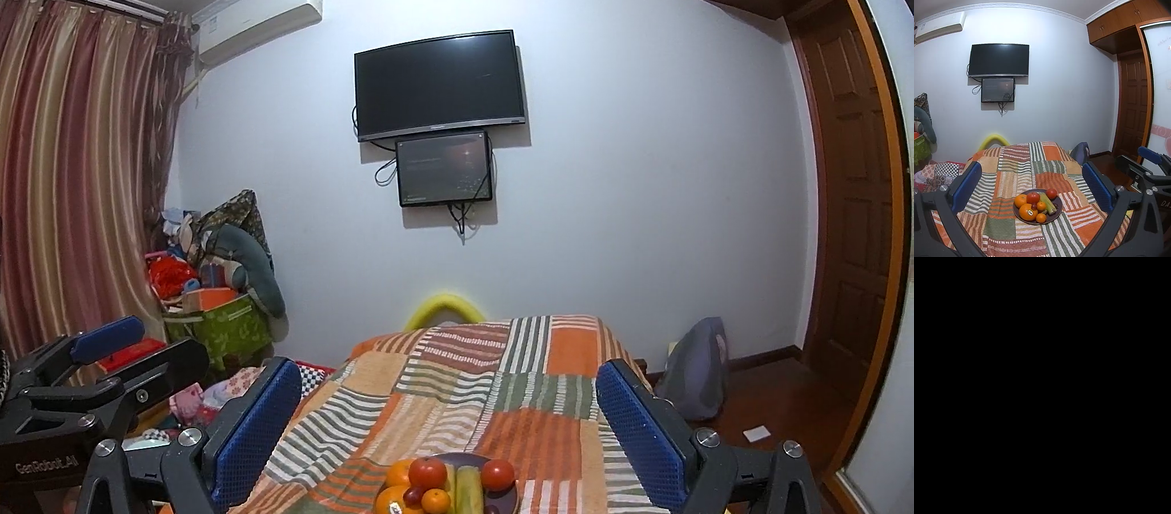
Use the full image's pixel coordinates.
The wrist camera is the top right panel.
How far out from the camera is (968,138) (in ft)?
4.368

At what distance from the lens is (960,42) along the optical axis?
100.1cm

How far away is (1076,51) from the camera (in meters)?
1.532

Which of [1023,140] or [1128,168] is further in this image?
[1023,140]

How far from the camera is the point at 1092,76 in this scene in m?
1.713

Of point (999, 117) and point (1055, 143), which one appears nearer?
point (1055, 143)

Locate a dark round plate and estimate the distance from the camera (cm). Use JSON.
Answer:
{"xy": [1056, 214], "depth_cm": 36.6}

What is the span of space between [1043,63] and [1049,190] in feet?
4.828

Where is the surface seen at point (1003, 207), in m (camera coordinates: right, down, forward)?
(-0.149, 0.319, 0.392)

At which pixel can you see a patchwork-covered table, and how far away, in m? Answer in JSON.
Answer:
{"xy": [1012, 178], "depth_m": 0.584}

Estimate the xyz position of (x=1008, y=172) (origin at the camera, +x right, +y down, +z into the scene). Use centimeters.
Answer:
(-18.3, 24.0, 61.9)

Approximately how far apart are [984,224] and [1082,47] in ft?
7.295

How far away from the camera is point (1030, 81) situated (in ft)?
4.718

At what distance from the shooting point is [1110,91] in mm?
1913

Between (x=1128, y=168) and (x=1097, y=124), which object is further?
(x=1097, y=124)

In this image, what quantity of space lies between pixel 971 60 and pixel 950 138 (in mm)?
1007

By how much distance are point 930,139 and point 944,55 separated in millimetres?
1124

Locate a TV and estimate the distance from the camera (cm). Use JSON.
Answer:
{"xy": [999, 60], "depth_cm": 118.7}

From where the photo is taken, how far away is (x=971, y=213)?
317 mm

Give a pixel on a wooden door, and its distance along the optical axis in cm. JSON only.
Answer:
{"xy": [1133, 102], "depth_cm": 161.4}

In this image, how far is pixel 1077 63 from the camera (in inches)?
62.29
